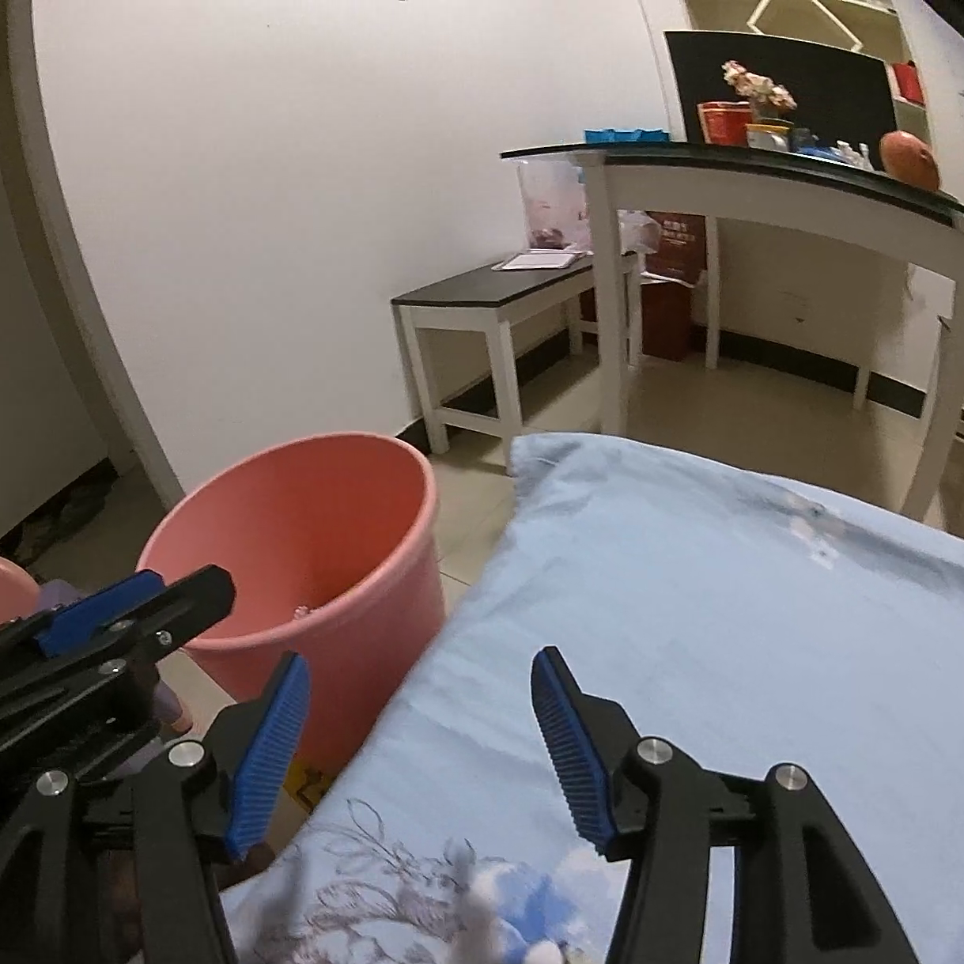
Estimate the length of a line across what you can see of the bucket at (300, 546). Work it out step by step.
Actual span ≈ 18.0 cm
Edges: (213, 679), (436, 485)
Span in the image = √((436 - 213)² + (679 - 485)²) = 296 px
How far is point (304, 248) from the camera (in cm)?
86.8
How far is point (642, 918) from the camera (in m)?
0.041
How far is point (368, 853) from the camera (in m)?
0.172
